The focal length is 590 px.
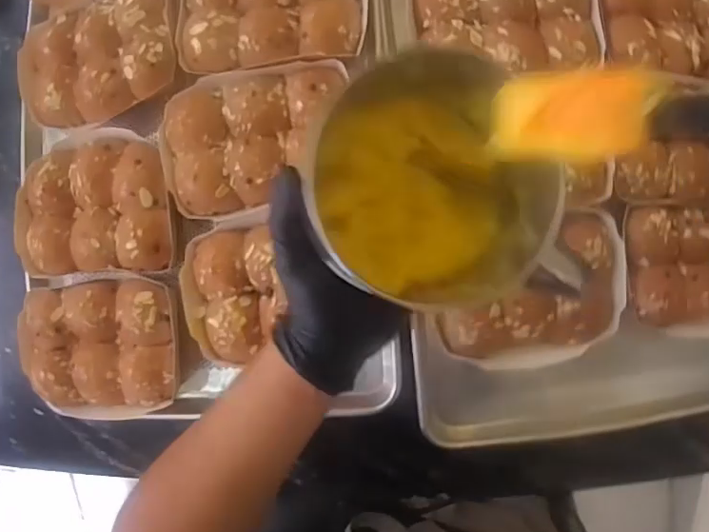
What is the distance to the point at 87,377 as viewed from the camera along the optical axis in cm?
53.8

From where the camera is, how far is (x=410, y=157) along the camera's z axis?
328mm

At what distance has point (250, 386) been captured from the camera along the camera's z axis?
357 mm

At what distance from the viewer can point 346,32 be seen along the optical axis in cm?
50.5

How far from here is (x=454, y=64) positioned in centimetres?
25.5

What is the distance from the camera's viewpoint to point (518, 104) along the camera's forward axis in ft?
0.683

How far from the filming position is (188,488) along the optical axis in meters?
0.332

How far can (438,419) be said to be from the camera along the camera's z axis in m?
0.572

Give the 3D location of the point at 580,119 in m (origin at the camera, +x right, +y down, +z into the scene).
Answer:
(0.084, -0.056, 0.203)

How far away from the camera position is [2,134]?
1.958ft

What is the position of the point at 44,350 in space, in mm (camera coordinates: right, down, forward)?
(-318, 82, 531)

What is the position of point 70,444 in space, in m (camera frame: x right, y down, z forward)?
(-0.332, 0.201, 0.597)

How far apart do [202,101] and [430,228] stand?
11.70 inches
